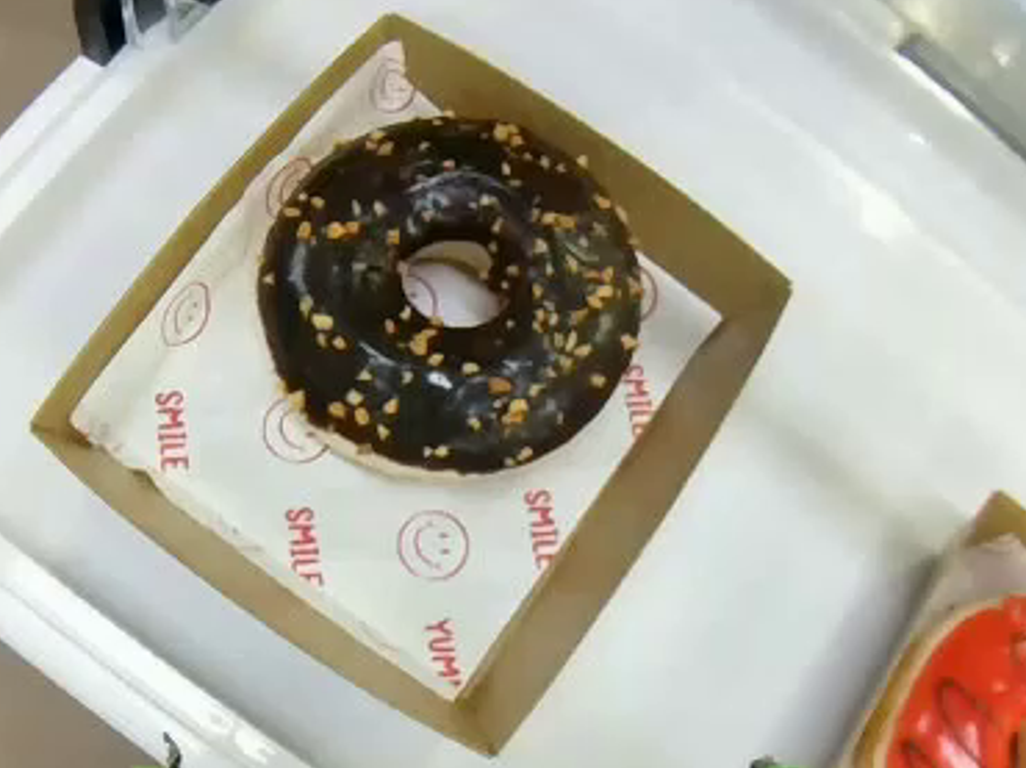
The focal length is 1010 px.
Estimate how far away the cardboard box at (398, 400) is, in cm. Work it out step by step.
Real size ~ 14.9 cm
Edges: (248, 611), (591, 131)
Size in the image = sqrt((591 - 248)**2 + (611 - 131)**2) = 590 px
Depth = focal length * real size / size in the image = 1010 * 14.9 / 590 = 25.5 cm
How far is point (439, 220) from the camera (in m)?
0.235
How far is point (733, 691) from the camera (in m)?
0.257
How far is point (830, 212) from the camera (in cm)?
28.6
